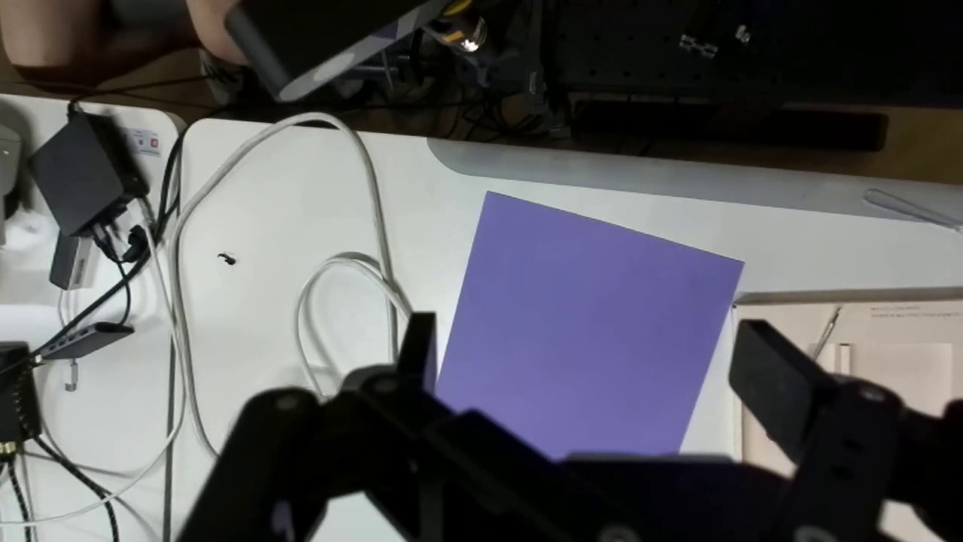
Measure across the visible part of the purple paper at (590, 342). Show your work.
Actual span ≈ 26.0 cm
Edges: (457, 304), (705, 376)
Span in pixels = √((705 − 457)² + (376 − 304)²) = 258 px
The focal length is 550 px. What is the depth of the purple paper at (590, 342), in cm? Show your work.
Distance = focal length × actual span / span in pixels = 550 × 26.0 / 258 = 55.4 cm
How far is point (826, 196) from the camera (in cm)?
49.5
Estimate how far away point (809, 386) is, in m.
0.125
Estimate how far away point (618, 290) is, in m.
0.551
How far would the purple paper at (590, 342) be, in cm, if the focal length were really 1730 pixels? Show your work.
Distance = focal length × actual span / span in pixels = 1730 × 26.0 / 258 = 174.3 cm
